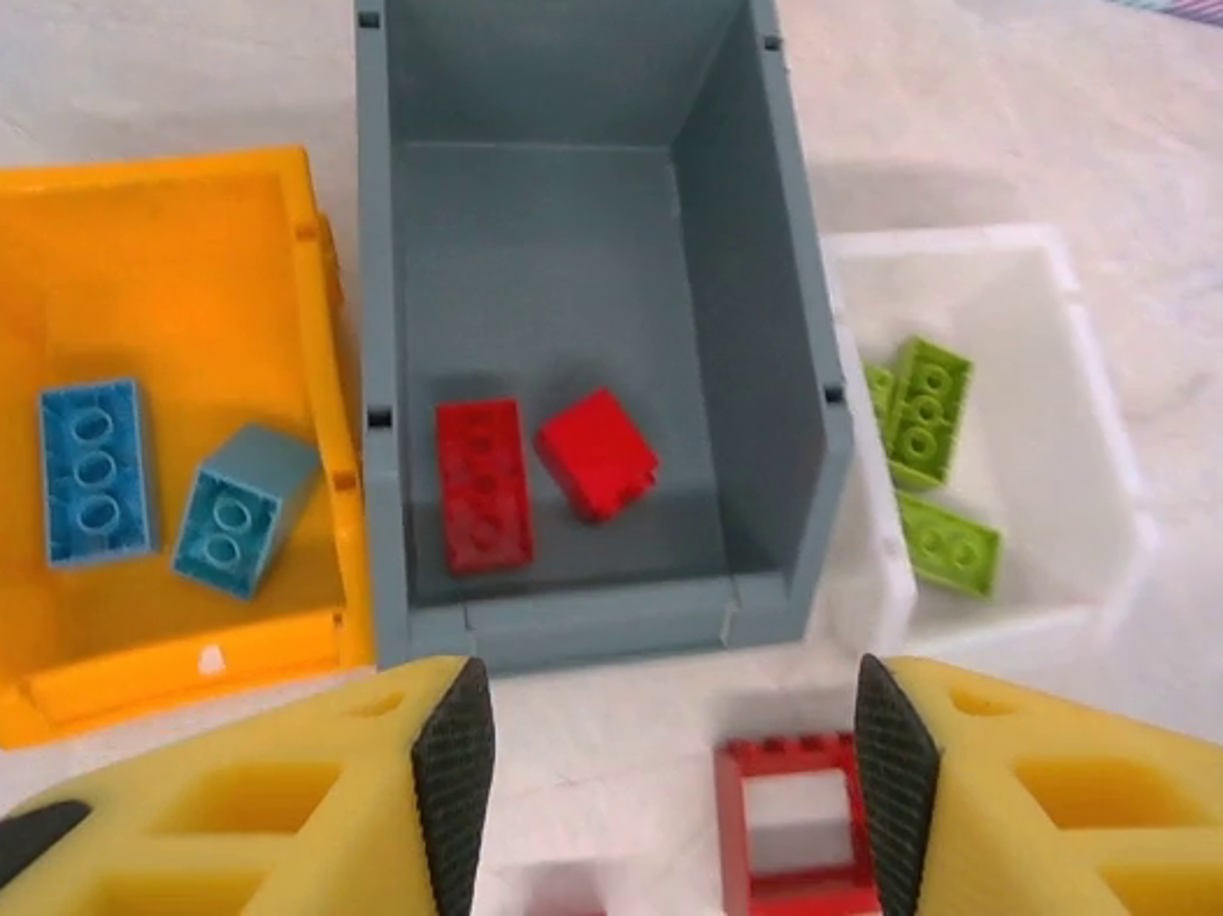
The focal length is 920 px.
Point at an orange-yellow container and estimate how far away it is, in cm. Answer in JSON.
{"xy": [173, 275], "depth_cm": 35.9}
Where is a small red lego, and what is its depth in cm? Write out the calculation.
Location: (596, 452)
Opposite edges: (566, 411), (628, 501)
Size in pixels = √((628 - 566)² + (501 - 411)²) = 109 px
Physical size ≈ 4.3 cm
Depth = focal length · physical size / size in pixels = 920 · 4.3 / 109 = 36.3 cm
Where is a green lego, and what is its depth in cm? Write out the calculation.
Location: (952, 549)
Opposite edges: (928, 580), (956, 516)
Size in pixels = √((956 - 928)² + (580 - 516)²) = 70 px
Physical size ≈ 3.2 cm
Depth = focal length · physical size / size in pixels = 920 · 3.2 / 70 = 42.1 cm
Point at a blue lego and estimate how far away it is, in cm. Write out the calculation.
Location: (249, 491)
Opposite edges: (207, 585), (276, 430)
Size in pixels = √((276 - 207)² + (585 - 430)²) = 170 px
Physical size ≈ 6.0 cm
Depth = focal length · physical size / size in pixels = 920 · 6.0 / 170 = 32.5 cm
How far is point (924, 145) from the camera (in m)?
0.490
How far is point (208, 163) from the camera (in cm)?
31.0
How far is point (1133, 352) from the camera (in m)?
0.480
